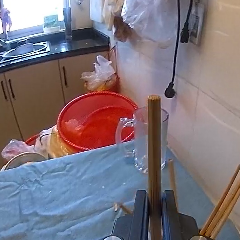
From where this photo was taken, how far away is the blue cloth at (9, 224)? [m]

Close to 0.429 meters.

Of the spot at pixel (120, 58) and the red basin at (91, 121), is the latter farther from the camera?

No.

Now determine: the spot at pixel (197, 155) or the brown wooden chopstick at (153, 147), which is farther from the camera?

The spot at pixel (197, 155).

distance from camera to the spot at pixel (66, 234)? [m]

Around 0.413 meters.

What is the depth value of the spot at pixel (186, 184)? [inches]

Looks like 20.2 inches.

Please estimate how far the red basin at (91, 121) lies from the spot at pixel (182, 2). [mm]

Around 656 millimeters.

